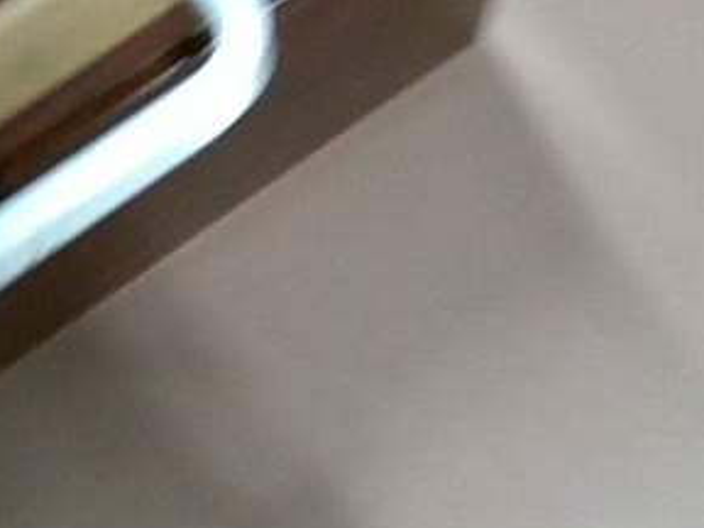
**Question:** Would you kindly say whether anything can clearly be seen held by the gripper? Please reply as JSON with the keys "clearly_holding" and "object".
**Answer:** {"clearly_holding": false, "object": null}

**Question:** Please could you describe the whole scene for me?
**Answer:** The photo is a blurry, tilted close-up, mostly filled by a plain greyish-beige surface with soft shadows. At the upper left, a bright, whitish curved shape lies over a dark brown band, with a yellowish area in the corner. A paler area runs down the right side.

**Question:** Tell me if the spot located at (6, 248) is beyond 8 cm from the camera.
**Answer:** Yep.

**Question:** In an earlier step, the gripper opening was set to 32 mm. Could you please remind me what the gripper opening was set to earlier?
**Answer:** The gripper opening was set to 32 mm.

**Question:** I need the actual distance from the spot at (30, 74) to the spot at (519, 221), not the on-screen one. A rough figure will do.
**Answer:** Approximately 19 cm.

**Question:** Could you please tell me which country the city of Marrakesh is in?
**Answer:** Marrakesh is in Morocco.

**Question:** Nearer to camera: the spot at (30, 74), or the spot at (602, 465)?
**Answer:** Going with the spot at (30, 74).

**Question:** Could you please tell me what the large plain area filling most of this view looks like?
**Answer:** A smooth, plain greyish-beige surface.

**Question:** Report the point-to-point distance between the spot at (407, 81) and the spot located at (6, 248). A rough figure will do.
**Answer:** 19 cm or so.

